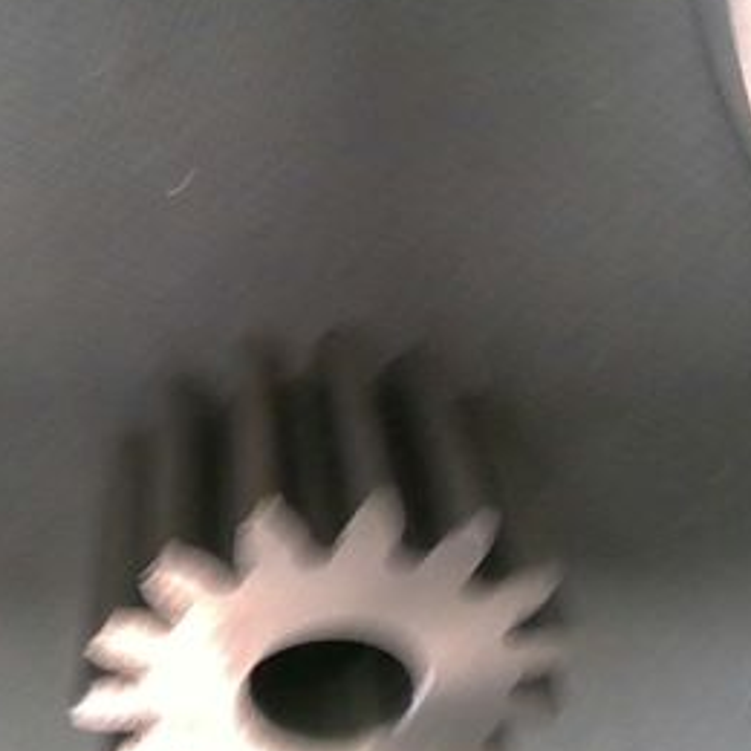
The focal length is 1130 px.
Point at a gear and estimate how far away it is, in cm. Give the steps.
Position in the image: (183, 660)
Edge pixels: (102, 667), (553, 667)
Size in pixels = 553 − 102 = 451 px
Real size ≈ 3.7 cm
Depth = focal length × real size ÷ size in pixels = 1130 × 3.7 ÷ 451 = 9.3 cm
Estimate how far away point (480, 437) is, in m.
0.11
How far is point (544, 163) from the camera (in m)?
0.10
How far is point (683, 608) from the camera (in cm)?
12.9
